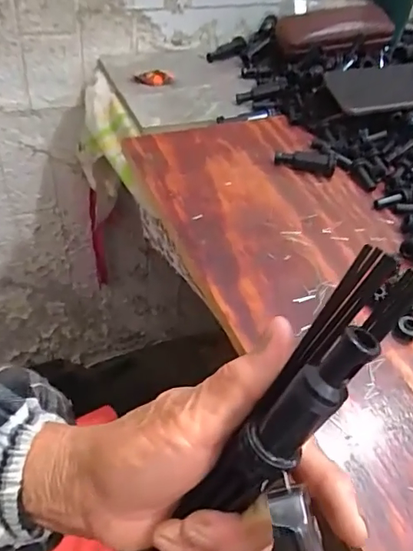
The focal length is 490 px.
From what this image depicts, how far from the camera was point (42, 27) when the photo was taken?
0.672 m

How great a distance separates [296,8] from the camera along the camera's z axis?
2.378 feet

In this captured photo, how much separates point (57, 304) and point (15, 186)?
1.019ft

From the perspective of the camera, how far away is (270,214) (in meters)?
0.491

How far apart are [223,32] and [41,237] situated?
0.470 m

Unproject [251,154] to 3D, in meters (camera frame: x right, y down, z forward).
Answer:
(0.051, -0.136, 0.561)

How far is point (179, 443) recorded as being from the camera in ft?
0.632

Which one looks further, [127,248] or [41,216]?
[127,248]

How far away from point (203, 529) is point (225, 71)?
26.58 inches

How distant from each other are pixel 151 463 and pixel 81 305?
3.210 feet

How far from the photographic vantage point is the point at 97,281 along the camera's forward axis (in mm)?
1052

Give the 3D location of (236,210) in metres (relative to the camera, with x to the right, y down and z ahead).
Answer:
(0.029, -0.063, 0.487)

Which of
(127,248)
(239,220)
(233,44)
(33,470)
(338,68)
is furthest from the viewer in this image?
(127,248)

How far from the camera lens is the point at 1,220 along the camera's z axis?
33.81 inches

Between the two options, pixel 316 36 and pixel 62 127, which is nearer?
pixel 316 36

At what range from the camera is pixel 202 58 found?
0.771 m

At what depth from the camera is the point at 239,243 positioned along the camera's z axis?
45.7cm

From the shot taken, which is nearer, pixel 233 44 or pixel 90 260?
pixel 233 44

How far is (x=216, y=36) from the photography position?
0.774m

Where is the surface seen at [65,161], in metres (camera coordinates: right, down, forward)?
(-0.228, -0.184, 0.816)

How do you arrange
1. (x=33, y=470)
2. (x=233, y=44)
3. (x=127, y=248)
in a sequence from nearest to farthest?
(x=33, y=470)
(x=233, y=44)
(x=127, y=248)

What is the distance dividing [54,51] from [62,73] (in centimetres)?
3.1

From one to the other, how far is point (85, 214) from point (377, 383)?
2.208ft
